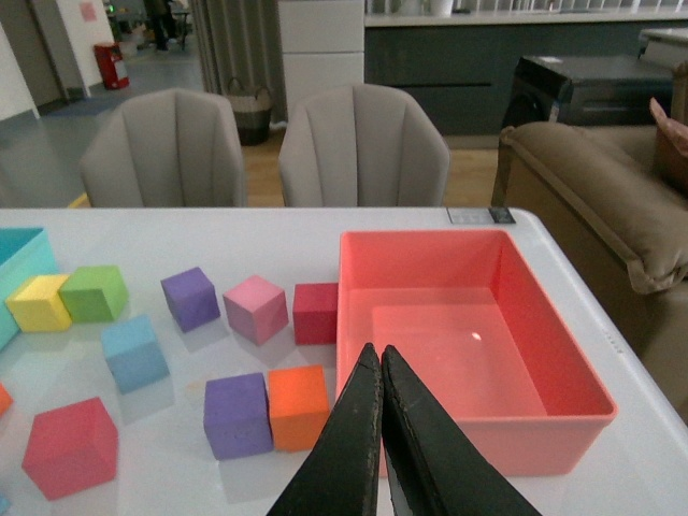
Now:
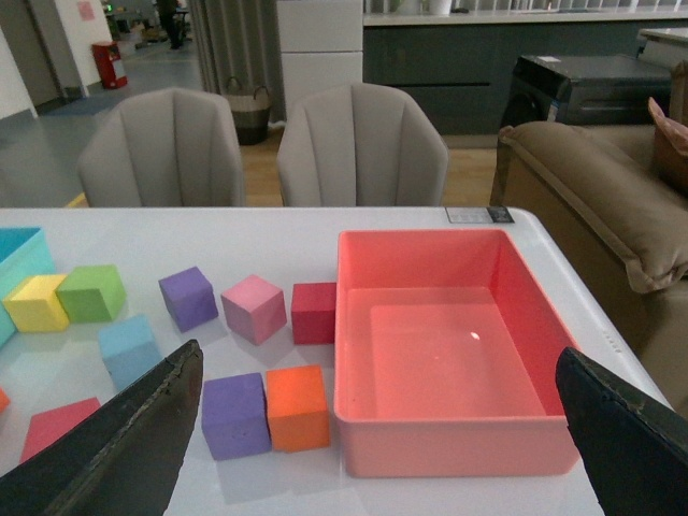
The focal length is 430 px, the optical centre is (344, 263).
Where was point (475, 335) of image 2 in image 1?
[477, 336]
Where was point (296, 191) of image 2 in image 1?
[297, 192]
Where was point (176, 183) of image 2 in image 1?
[178, 183]
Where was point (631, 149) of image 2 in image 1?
[633, 150]
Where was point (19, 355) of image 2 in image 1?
[22, 355]
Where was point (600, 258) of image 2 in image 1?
[601, 259]
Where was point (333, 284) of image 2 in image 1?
[335, 284]
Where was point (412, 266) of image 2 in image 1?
[413, 266]
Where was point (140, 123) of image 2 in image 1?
[142, 123]
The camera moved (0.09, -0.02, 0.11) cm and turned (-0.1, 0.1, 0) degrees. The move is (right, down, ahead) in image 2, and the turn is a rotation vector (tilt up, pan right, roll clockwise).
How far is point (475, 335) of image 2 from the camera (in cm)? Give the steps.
In image 1: (477, 336)
Lens distortion: small
Without the rotation = (477, 336) rotated by (0.1, -0.1, 0) degrees = (476, 335)
Disparity in x = 476 - 475 = 1 px, too small to triangulate
Depth ~ 58.4 cm
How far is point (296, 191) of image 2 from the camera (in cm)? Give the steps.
In image 1: (297, 192)
Lens distortion: small
Without the rotation = (297, 192) rotated by (0.1, -0.1, 0) degrees = (296, 191)
Disparity in x = 296 - 296 = 0 px, too small to triangulate
Depth ~ 112.1 cm
